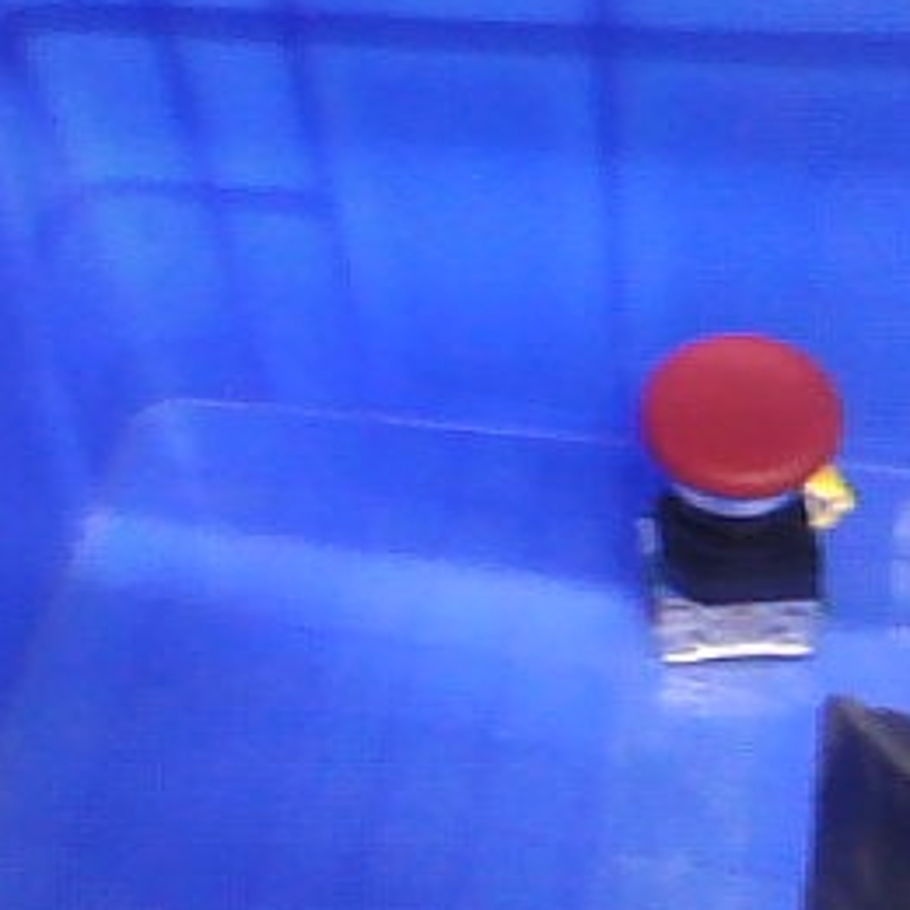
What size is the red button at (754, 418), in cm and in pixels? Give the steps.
Real span: about 3.6 cm
Opposite edges: (642, 418), (841, 418)
Span in the image = 841 - 642 = 199 px
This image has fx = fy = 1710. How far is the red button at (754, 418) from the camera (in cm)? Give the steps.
Distance from the camera = focal length * real span / span in the image = 1710 * 3.6 / 199 = 30.9 cm
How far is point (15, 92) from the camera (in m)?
0.363
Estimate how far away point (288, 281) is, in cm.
39.8
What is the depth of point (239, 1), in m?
0.338
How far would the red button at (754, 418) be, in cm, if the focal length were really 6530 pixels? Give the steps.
Distance from the camera = focal length * real span / span in the image = 6530 * 3.6 / 199 = 118.1 cm
